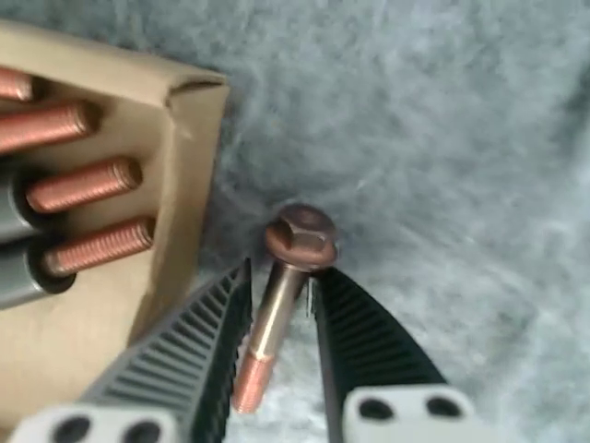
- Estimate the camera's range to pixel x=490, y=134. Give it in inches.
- 4.4 in
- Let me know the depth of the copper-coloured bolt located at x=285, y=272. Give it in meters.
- 0.112 m
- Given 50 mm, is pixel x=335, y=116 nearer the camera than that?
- no
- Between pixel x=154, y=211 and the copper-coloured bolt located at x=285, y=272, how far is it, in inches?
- 1.8 in
